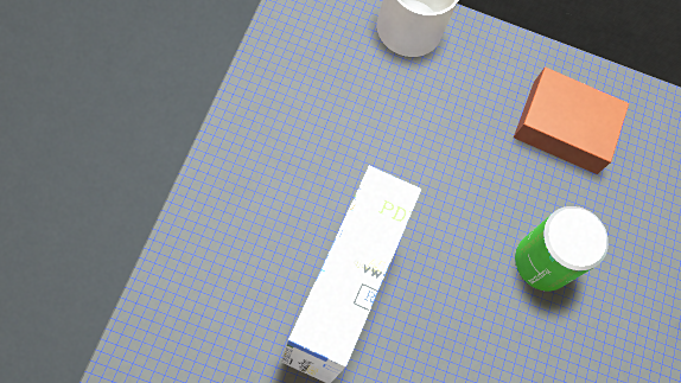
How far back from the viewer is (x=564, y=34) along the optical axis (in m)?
1.466

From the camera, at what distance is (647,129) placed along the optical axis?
3.462 ft

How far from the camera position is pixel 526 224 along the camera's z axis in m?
0.989

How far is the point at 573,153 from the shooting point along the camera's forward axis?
1001 millimetres

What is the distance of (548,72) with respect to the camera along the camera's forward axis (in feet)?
3.334

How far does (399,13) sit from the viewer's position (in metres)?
0.974

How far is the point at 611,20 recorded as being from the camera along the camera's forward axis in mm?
1384

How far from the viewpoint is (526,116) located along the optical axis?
994mm

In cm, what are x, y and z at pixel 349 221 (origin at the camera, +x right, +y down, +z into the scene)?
(0.9, 3.0, 80.4)

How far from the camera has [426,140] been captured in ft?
3.322
